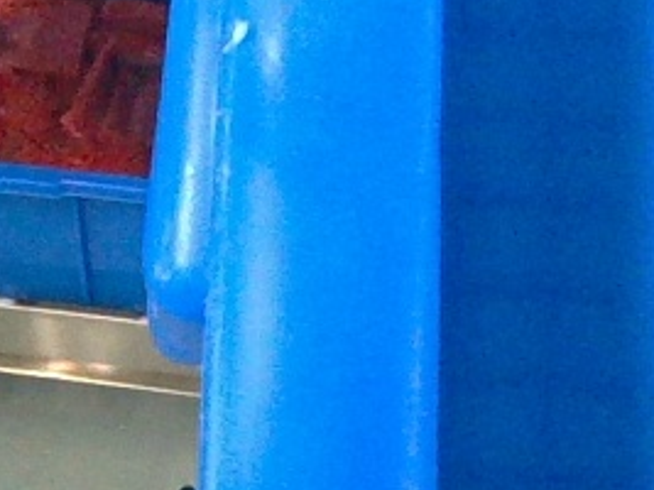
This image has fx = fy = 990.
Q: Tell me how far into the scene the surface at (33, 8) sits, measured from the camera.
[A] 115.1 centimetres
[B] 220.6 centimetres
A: A
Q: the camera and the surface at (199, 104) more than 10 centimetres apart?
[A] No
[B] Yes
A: A
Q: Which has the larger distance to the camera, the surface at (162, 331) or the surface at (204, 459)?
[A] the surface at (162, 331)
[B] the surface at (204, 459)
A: A
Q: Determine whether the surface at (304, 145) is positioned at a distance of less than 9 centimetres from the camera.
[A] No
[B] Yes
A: B
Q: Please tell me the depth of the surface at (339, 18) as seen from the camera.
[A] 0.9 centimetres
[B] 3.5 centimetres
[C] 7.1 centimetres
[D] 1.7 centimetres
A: C
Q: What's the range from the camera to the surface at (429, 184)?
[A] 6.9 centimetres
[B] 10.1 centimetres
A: A
